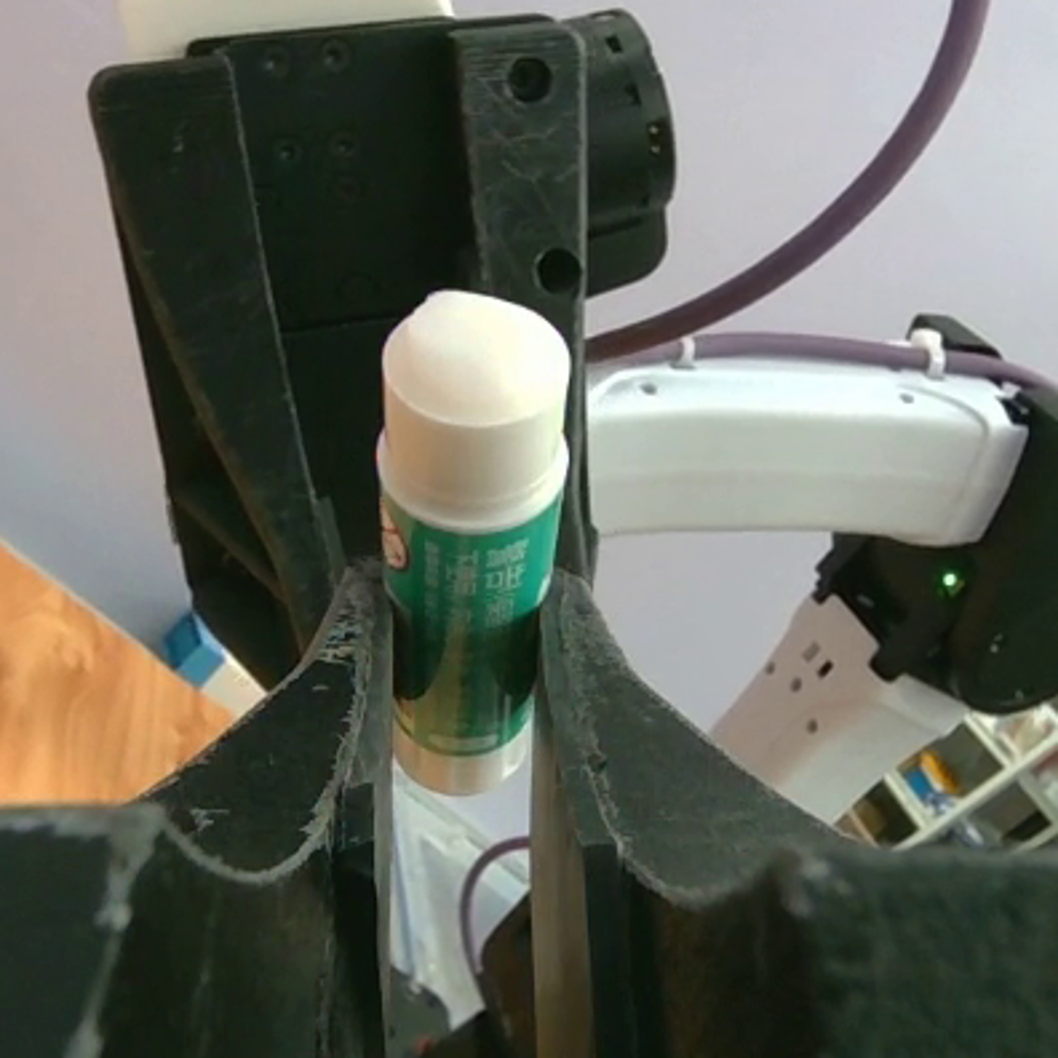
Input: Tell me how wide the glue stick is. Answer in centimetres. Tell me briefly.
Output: Around 1.8 cm across.
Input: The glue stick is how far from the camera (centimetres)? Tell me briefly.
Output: 10.6 cm, roughly.
